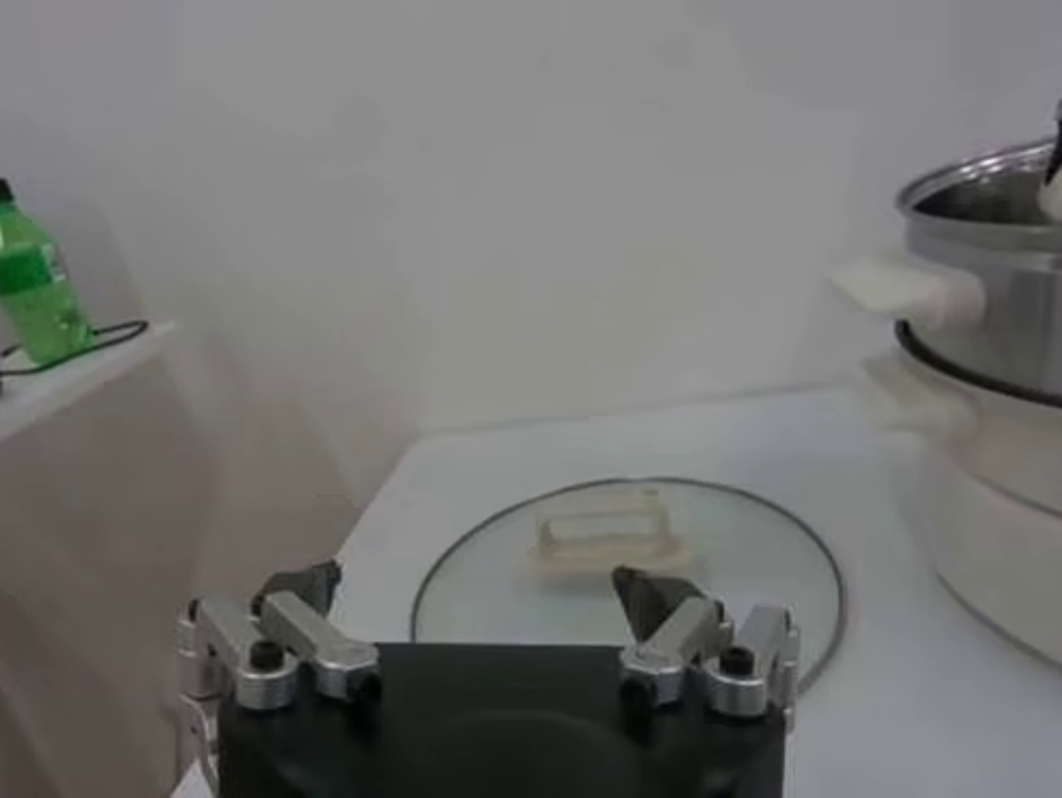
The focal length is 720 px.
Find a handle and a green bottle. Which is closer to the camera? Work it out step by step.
Handle: at (896, 282), depth ~ 33.9 cm
Green bottle: at (20, 252), depth ~ 62.6 cm
Compare the depths: 33.9 < 62.6
Answer: handle
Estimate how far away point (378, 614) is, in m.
0.54
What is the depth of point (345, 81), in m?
0.70
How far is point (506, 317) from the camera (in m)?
0.75
